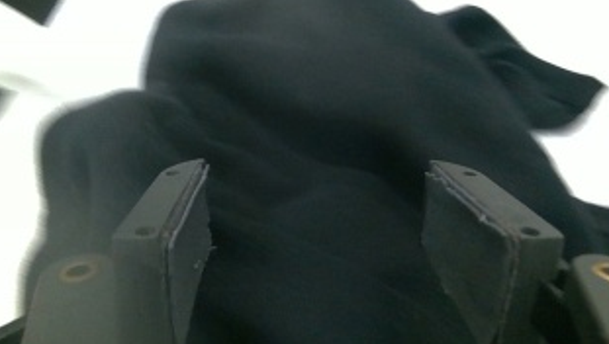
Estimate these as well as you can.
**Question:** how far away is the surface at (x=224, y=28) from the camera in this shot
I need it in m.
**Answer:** around 0.234 m

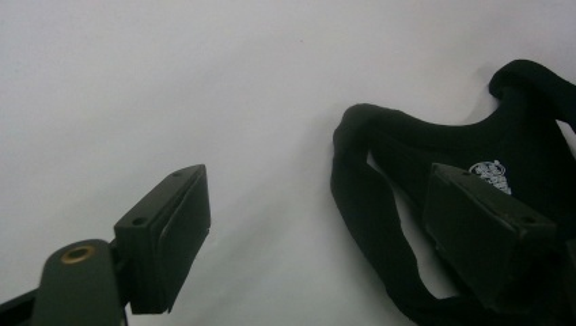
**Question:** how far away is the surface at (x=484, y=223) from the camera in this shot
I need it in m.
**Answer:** around 0.073 m

